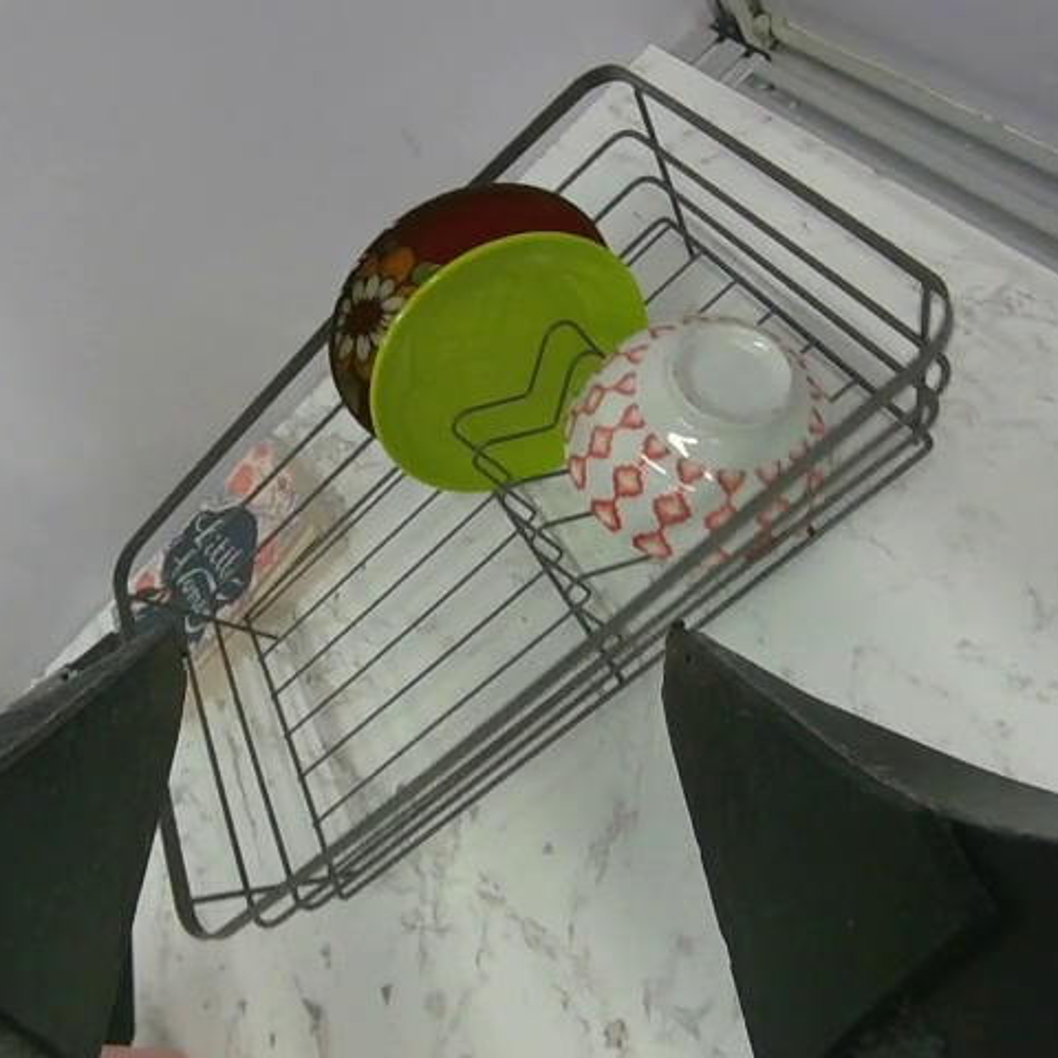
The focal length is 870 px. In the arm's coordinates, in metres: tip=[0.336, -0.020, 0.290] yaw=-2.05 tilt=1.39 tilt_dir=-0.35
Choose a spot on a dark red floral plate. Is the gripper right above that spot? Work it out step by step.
Dark red floral plate: pixel (468, 219)
Where the gripper would land: (835, 834)
Error right in the image ≈ -0.076 m
Error up in the image ≈ 0.277 m
Image right, in the arm's axes = (cos(yaw), sin(yaw)) = (cos(-2.05), sin(-2.05)) = (-0.461, -0.887)
Image up, in the arm's axes = (-sin(yaw), cos(yaw)) = (0.887, -0.461)
Move = error right * image right + error up * image up = -0.076 * (-0.461, -0.887) + 0.277 * (0.887, -0.461) = (0.281, -0.060) m
New position = tip + move = (0.336, -0.020) + (0.281, -0.060) = (0.617, -0.080) m
Distance to move = sqrt(0.281^2 + (-0.060)^2) = 0.287 m
Lined up (within 0.02 m)? 0.287 >= 0.02, so no
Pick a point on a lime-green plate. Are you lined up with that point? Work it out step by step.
Lime-green plate: pixel (463, 342)
Where the gripper would land: (835, 834)
Error right in the image ≈ -0.094 m
Error up in the image ≈ 0.223 m
Image right, in the arm's axes = (cos(yaw), sin(yaw)) = (cos(-2.05), sin(-2.05)) = (-0.461, -0.887)
Image up, in the arm's axes = (-sin(yaw), cos(yaw)) = (0.887, -0.461)
Move = error right * image right + error up * image up = -0.094 * (-0.461, -0.887) + 0.223 * (0.887, -0.461) = (0.241, -0.019) m
New position = tip + move = (0.336, -0.020) + (0.241, -0.019) = (0.577, -0.039) m
Distance to move = sqrt(0.241^2 + (-0.019)^2) = 0.242 m
Lined up (within 0.02 m)? 0.242 >= 0.02, so no
